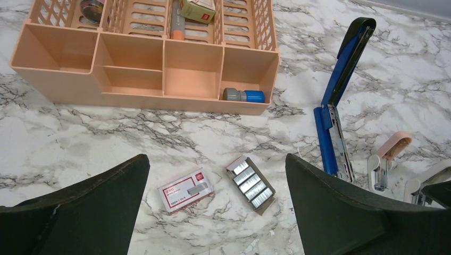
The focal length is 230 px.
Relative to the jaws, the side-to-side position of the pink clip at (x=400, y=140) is 279mm to the right.
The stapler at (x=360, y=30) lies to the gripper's right.
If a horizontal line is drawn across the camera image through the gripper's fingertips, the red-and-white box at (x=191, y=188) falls below it.
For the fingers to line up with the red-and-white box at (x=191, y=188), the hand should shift 42mm to the left.
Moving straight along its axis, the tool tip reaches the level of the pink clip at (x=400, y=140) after 134mm.
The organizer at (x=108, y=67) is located 241mm from the end effector's fingertips.
